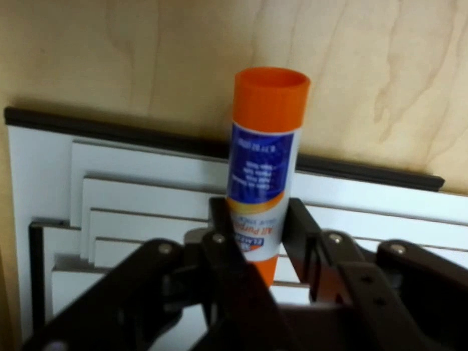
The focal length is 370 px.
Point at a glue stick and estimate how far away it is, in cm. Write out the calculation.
Position in the image: (262, 160)
Edge pixels: (229, 169), (291, 180)
Size in pixels = sqrt((291 - 229)**2 + (180 - 169)**2) = 63 px
Physical size ~ 2.6 cm
Distance = focal length * physical size / size in pixels = 370 * 2.6 / 63 = 15.3 cm
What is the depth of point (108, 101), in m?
0.179
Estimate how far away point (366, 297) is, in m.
0.091
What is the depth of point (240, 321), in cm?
8.1
